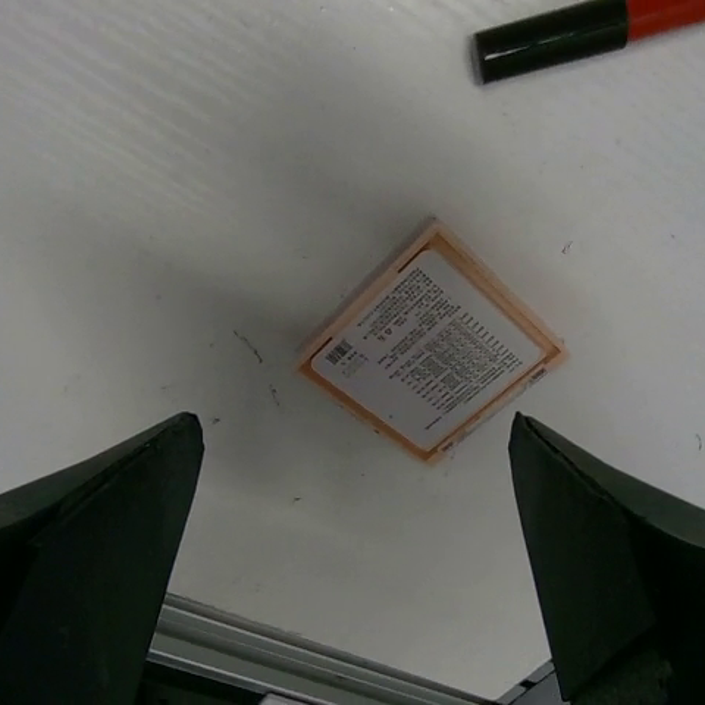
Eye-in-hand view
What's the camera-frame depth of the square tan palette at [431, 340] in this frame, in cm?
20.2 centimeters.
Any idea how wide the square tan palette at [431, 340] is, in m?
0.071 meters.
